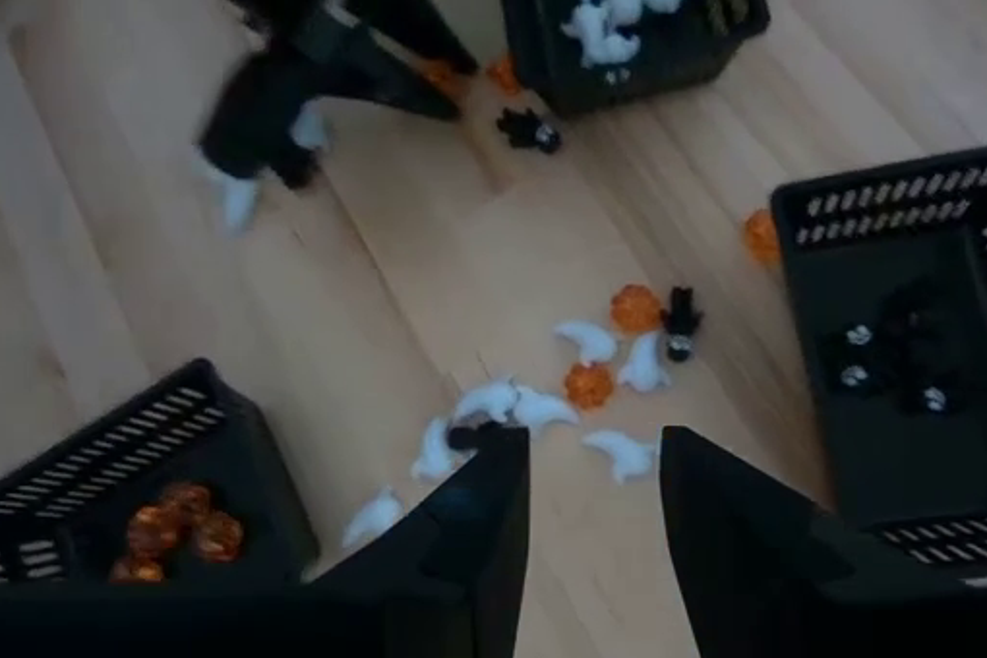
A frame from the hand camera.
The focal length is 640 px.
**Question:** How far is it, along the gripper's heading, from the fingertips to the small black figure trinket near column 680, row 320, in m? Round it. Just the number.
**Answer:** 0.18

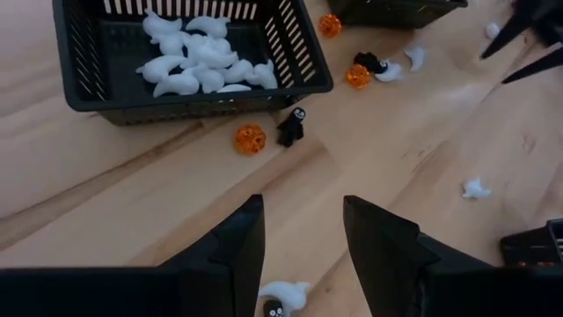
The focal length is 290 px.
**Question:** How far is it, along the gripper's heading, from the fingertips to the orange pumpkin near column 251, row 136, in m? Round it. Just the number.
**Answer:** 0.11

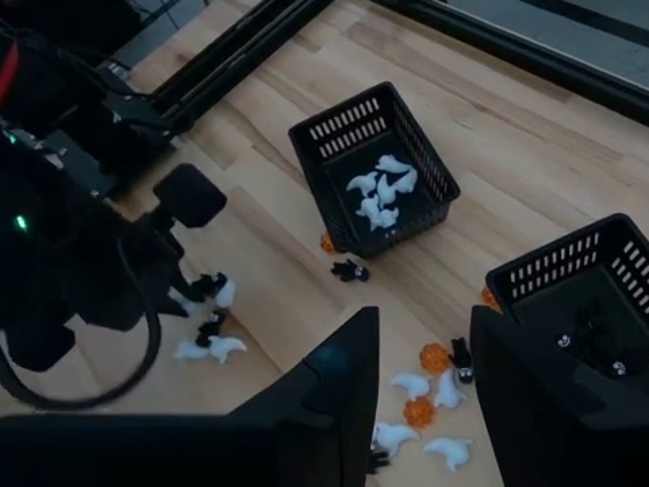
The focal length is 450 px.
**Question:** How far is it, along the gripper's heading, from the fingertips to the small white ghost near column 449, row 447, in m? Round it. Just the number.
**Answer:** 0.15

